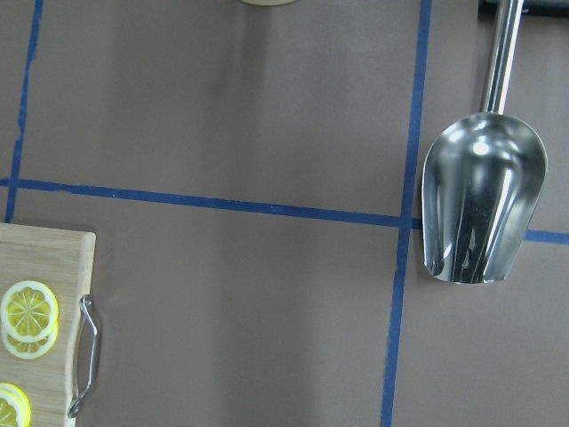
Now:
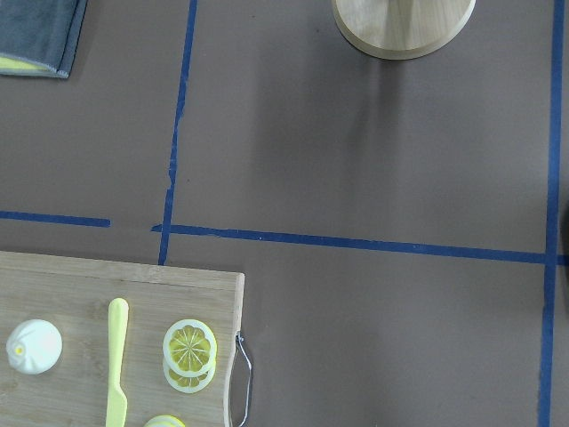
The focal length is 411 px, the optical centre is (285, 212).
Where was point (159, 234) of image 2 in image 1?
[6, 189]
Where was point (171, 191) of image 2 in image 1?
[19, 142]
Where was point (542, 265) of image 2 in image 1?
[397, 228]
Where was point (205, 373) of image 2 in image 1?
[45, 337]
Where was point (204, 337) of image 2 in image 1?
[44, 300]
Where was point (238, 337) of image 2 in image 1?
[83, 300]
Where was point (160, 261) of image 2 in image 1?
[6, 219]
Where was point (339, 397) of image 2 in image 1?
[188, 363]
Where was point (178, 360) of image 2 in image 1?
[16, 324]
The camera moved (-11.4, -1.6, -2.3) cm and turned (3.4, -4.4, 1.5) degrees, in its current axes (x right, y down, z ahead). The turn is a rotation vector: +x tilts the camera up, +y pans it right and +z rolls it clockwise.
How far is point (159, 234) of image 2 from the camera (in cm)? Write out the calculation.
Same point in image 1: (6, 189)
Lens distortion: small
Corrected for the turn = (6, 189) rotated by (-3.4, 4.4, -1.5) degrees = (50, 220)
Shift in x = 50 − 159 = -109 px
Pixels from centre = 50 − 285 = -235 px
Depth = (focal length × move right − pixels from centre × move ahead) / shift = (411 × (-11.4) − (-235) × (-2.3)) / (-109) = (-4685.4 − 540.5) / (-109) = -5225.9 / (-109) = 47.9 cm
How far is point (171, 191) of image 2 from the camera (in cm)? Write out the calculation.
Same point in image 1: (19, 142)
Lens distortion: small
Corrected for the turn = (19, 142) rotated by (-3.4, 4.4, -1.5) degrees = (62, 176)
Shift in x = 62 − 171 = -109 px
Pixels from centre = 62 − 285 = -223 px
Depth = (focal length × move right − pixels from centre × move ahead) / shift = (411 × (-11.4) − (-223) × (-2.3)) / (-109) = (-4685.4 − 512.9) / (-109) = -5198.3 / (-109) = 47.7 cm
